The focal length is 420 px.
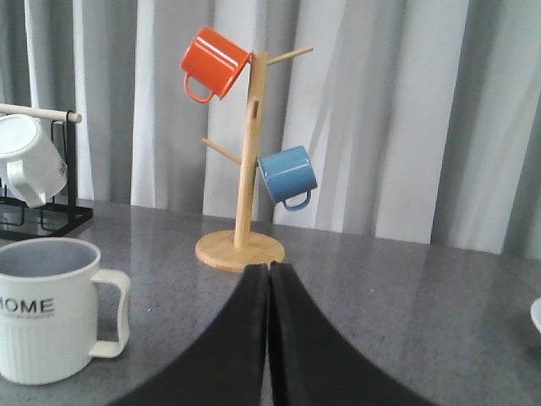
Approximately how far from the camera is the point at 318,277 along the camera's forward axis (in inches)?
22.55

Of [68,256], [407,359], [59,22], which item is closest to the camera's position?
[68,256]

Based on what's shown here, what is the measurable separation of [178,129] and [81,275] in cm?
46.2

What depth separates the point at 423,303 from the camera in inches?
21.06

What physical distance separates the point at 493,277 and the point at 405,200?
0.585ft

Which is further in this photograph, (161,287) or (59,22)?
(59,22)

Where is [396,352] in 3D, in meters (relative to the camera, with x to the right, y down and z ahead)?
(0.131, 0.162, 0.427)

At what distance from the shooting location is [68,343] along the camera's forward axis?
0.33 meters

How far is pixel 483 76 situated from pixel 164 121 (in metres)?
0.53

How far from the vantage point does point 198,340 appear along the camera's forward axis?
0.07 meters

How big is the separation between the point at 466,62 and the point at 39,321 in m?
0.68

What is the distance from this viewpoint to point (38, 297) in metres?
0.31

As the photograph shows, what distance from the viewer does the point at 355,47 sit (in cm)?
67.0

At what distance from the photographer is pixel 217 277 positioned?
0.54 meters

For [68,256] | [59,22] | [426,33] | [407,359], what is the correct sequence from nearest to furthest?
[68,256]
[407,359]
[426,33]
[59,22]

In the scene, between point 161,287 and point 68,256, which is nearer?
point 68,256

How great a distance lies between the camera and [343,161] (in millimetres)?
730

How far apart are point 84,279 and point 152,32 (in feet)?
1.54

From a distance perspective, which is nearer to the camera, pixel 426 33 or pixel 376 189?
pixel 426 33

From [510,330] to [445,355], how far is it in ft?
0.40

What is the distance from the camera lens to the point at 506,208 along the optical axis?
71.3cm

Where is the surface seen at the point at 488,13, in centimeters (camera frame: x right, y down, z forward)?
(34.2, -27.9, 65.2)

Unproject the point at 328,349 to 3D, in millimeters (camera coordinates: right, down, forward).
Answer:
(10, 27, 72)
